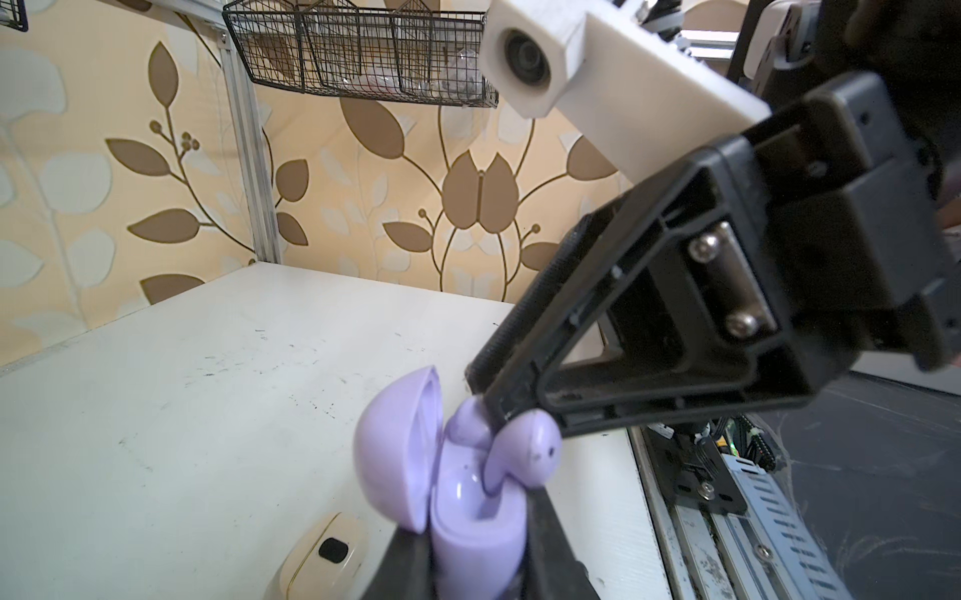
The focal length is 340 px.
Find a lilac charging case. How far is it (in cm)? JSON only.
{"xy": [418, 473], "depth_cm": 7.4}
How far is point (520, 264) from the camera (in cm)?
66.7
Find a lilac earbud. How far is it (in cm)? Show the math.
Location: (525, 448)
Edges: (488, 456), (560, 444)
Apparent span = sqrt((560 - 488)**2 + (456 - 444)**2) = 73 px
Actual span ~ 1.8 cm
Distance from the camera = focal length * actual span / apparent span = 340 * 1.8 / 73 = 8.4 cm
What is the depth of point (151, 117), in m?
0.51
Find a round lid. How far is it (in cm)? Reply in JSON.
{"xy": [402, 419], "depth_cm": 7.6}
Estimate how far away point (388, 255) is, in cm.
71.6
